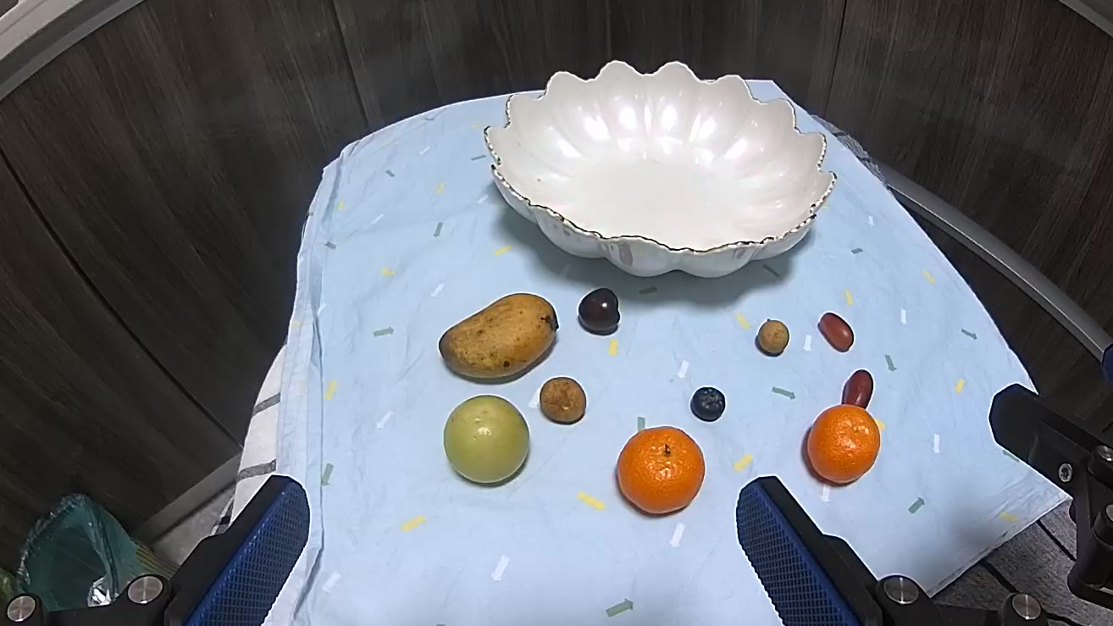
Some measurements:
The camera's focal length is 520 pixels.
which farther the green round fruit at [484, 430] vs the white scalloped bowl at [662, 170]: the white scalloped bowl
width of the green round fruit at [484, 430]: 0.05 m
distance from camera to the cloth at [445, 617]: 0.24 m
the white scalloped bowl at [662, 170] to the green round fruit at [484, 430] dist: 0.31 m
